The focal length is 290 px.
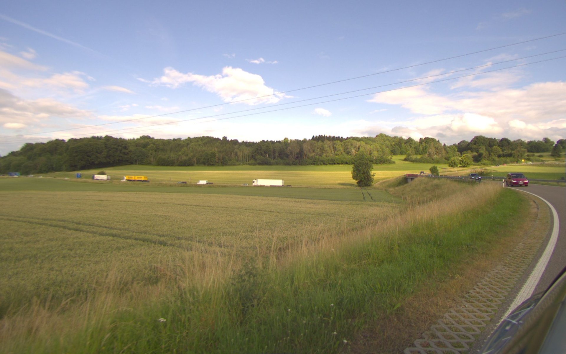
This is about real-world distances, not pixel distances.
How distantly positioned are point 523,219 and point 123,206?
4007 cm

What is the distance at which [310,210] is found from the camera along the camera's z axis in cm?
4178

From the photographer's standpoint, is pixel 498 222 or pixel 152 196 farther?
pixel 152 196

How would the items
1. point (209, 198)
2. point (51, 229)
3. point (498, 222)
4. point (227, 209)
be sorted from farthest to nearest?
point (209, 198), point (227, 209), point (51, 229), point (498, 222)

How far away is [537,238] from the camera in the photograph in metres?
7.07

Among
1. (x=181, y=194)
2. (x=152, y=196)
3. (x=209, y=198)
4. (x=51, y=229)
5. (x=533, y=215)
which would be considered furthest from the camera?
(x=181, y=194)

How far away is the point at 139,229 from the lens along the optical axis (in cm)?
2361

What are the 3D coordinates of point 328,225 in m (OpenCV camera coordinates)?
(4.92, 4.96, 29.00)

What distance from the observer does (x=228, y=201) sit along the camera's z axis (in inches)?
2158

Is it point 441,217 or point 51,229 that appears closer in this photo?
point 441,217

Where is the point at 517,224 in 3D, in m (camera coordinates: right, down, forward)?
(7.38, 1.51, 9.08)

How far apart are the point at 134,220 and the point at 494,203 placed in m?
28.1

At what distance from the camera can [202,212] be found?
3502 cm

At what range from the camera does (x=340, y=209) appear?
47154mm

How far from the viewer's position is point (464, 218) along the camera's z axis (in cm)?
1065

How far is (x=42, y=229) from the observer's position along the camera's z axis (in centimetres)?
2128

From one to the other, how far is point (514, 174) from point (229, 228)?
39.5 metres

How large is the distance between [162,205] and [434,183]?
226 ft

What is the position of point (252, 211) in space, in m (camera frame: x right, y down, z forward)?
(-3.38, 4.64, 37.38)

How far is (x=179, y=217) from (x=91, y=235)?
9.78 m

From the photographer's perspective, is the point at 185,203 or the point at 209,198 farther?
the point at 209,198

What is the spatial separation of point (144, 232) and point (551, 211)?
24858 mm

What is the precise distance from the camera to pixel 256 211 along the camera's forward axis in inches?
1479
